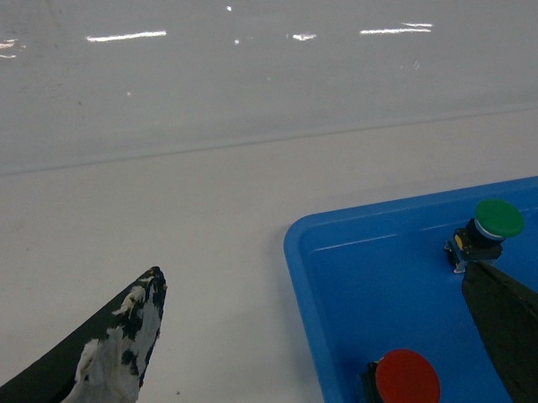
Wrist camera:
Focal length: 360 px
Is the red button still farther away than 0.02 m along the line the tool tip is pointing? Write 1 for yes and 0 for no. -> 1
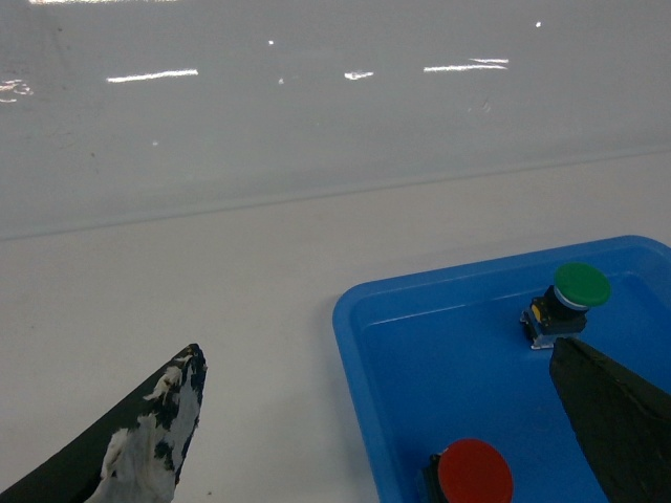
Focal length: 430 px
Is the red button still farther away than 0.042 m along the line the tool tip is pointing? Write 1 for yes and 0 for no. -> 1
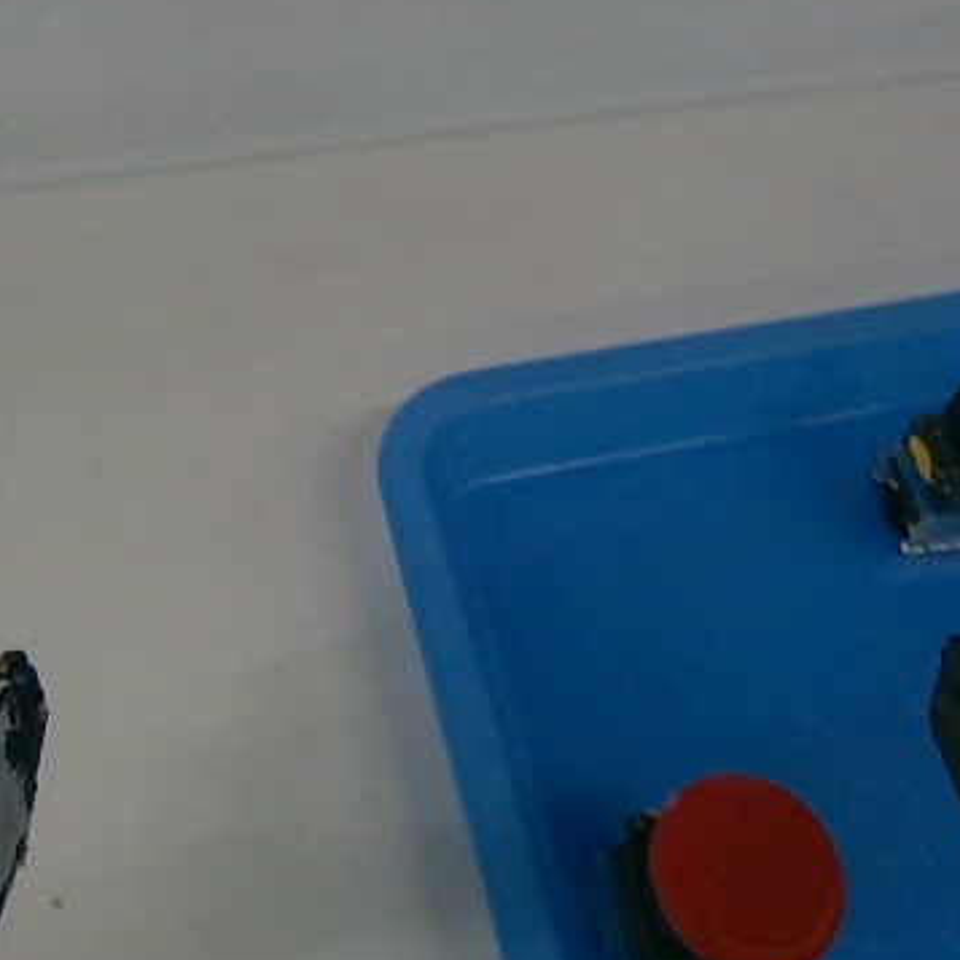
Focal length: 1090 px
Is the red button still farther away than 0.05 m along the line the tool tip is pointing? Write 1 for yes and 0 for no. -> 1
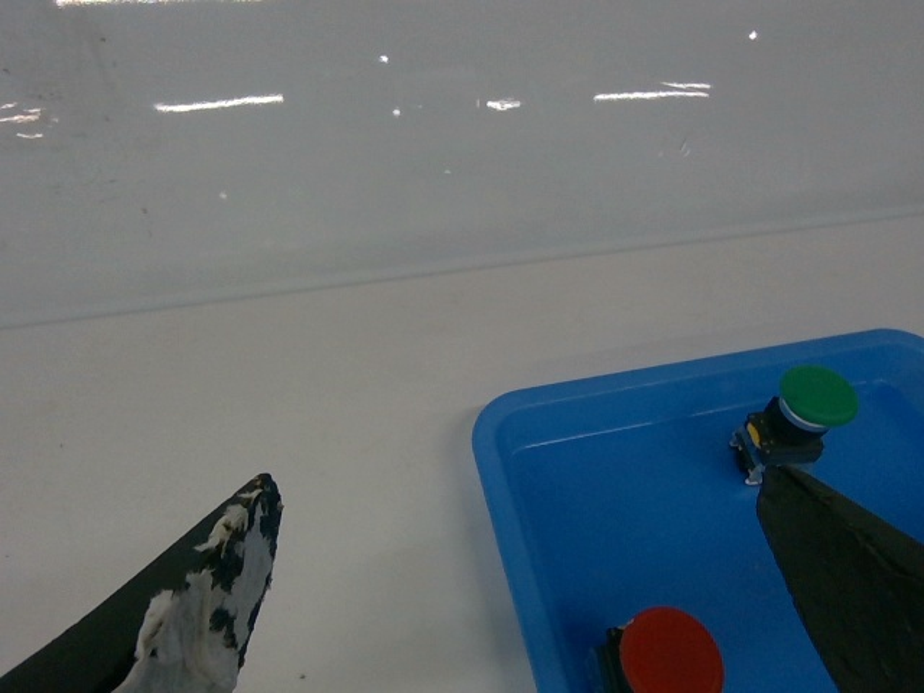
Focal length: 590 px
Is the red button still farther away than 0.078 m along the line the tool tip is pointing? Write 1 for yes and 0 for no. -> 0
